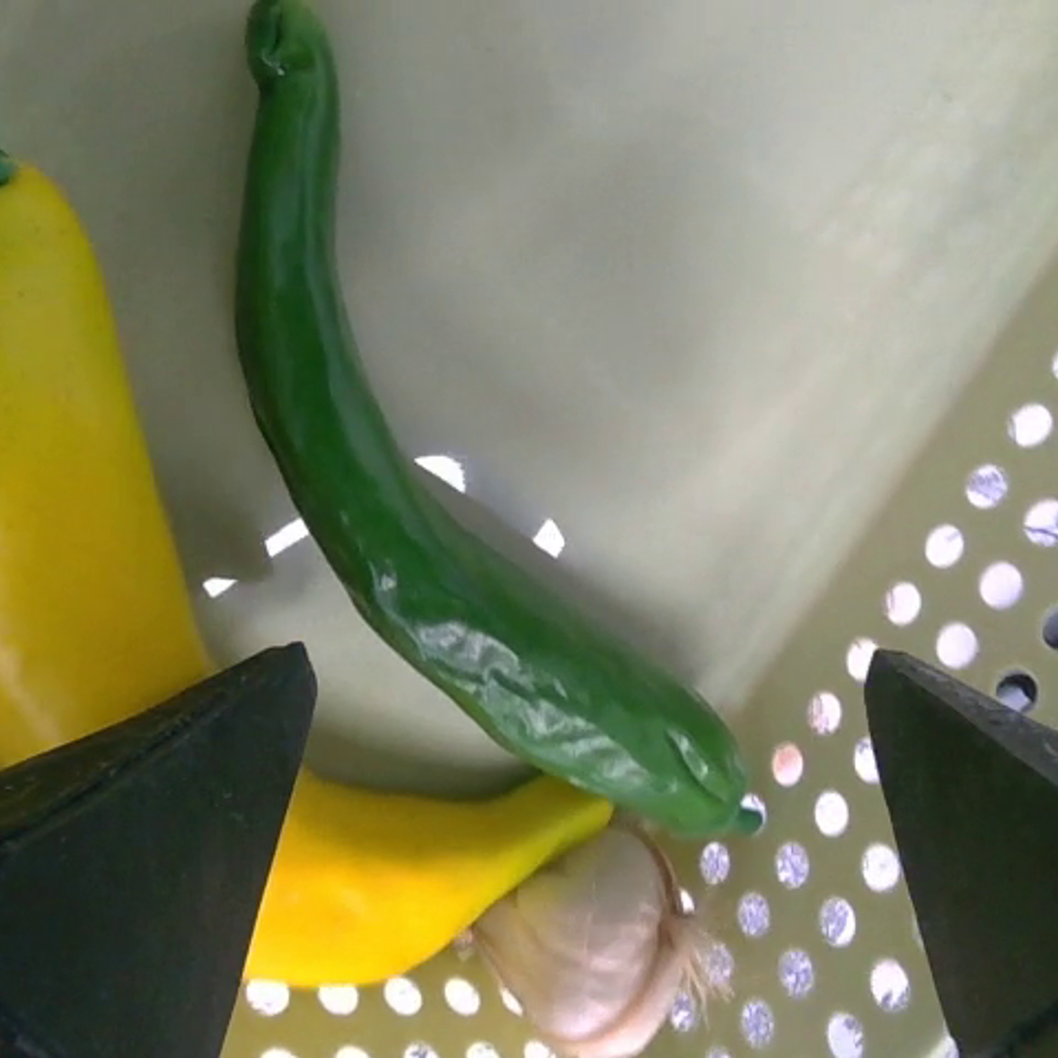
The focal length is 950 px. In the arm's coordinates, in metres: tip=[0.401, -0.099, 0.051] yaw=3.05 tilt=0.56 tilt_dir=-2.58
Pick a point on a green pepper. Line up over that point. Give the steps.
Green pepper: at (587, 710)
Where the gripper would land: (548, 615)
Error right in the picture ~ 0.003 m
Error up in the picture ~ -0.016 m
Picture right, in the arm's axes = (cos(yaw), sin(yaw)) = (cos(3.05), sin(3.05)) = (-0.996, 0.091)
Picture up, in the arm's axes = (-sin(yaw), cos(yaw)) = (-0.091, -0.996)
Move = error right * picture right + error up * picture up = 0.003 * (-0.996, 0.091) + (-0.016) * (-0.091, -0.996) = (-0.002, 0.016) m
Goal = tip + move = (0.401, -0.099) + (-0.002, 0.016) = (0.399, -0.083) m
Length of the move = sqrt((-0.002)**2 + 0.016**2) = 0.016 m
Already lined up (within 0.02 m)? 0.016 < 0.02, so yes
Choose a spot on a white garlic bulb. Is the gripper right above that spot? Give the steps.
White garlic bulb: at (594, 946)
Where the gripper would land: (548, 615)
Error right in the picture ~ 0.003 m
Error up in the picture ~ -0.075 m
Picture right, in the arm's axes = (cos(yaw), sin(yaw)) = (cos(3.05), sin(3.05)) = (-0.996, 0.091)
Picture up, in the arm's axes = (-sin(yaw), cos(yaw)) = (-0.091, -0.996)
Move = error right * picture right + error up * picture up = 0.003 * (-0.996, 0.091) + (-0.075) * (-0.091, -0.996) = (0.004, 0.075) m
Goal = tip + move = (0.401, -0.099) + (0.004, 0.075) = (0.405, -0.024) m
Length of the move = sqrt(0.004**2 + 0.075**2) = 0.075 m
Lined up (within 0.02 m)? 0.075 >= 0.02, so no
